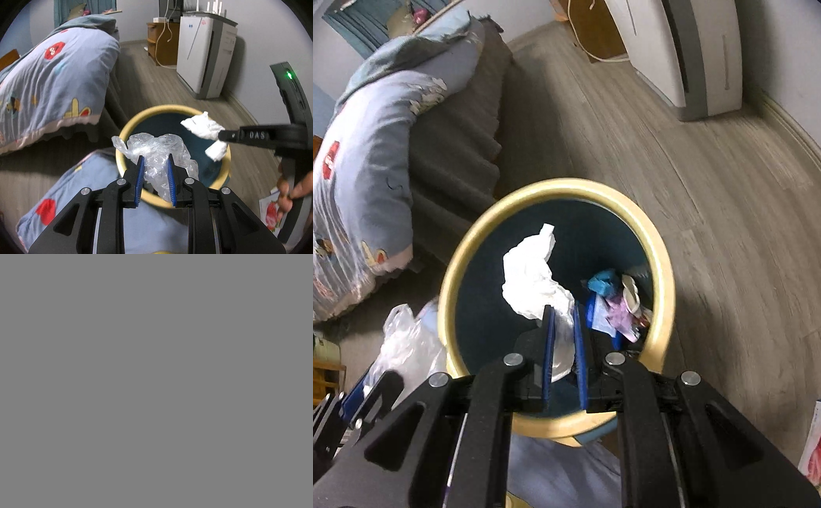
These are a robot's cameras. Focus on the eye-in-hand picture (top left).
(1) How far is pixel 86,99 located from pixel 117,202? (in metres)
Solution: 0.217
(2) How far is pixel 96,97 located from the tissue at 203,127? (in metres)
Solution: 0.218
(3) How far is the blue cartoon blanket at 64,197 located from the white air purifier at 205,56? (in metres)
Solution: 0.845
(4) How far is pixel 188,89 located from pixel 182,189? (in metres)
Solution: 0.881
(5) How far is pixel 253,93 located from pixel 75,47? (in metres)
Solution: 0.887
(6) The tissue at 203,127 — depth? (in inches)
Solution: 8.0
